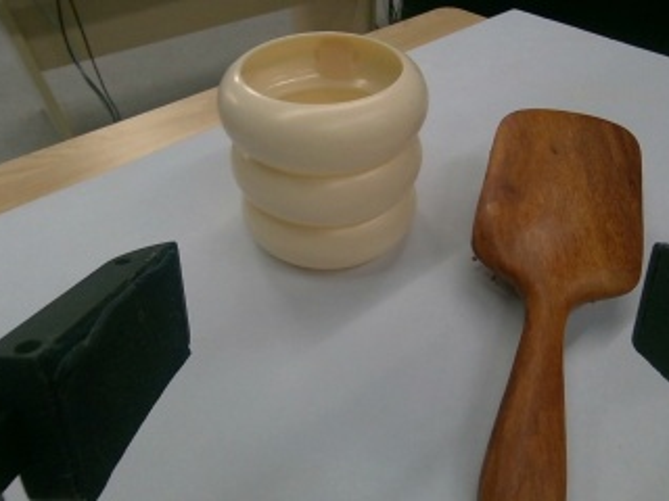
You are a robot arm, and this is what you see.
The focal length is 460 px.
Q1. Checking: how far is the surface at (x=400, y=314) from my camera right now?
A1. The camera is 23.9 cm from the surface at (x=400, y=314).

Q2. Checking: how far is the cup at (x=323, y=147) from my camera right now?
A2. The camera is 19.9 cm from the cup at (x=323, y=147).

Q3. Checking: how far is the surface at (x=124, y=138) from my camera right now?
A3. The camera is 40.4 cm from the surface at (x=124, y=138).

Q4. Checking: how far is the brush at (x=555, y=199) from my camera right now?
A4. The camera is 23.0 cm from the brush at (x=555, y=199).

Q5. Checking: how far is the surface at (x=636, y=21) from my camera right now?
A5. The camera is 54.2 cm from the surface at (x=636, y=21).

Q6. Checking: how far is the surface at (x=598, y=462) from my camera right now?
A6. The camera is 18.1 cm from the surface at (x=598, y=462).

